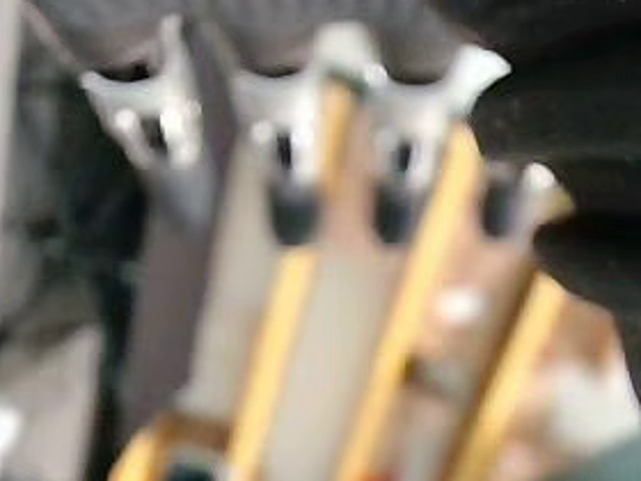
- What depth does the camera see the point at column 555, row 92 at?
- 6.5 cm
- closer one? the point at column 417, row 163 / the point at column 555, row 26
- The point at column 555, row 26
- How much further away from here is the point at column 289, row 51 than the point at column 566, row 170?
- 4.5 cm
- how far away is the point at column 56, row 3 from the camera in this shot
- 10.8 cm
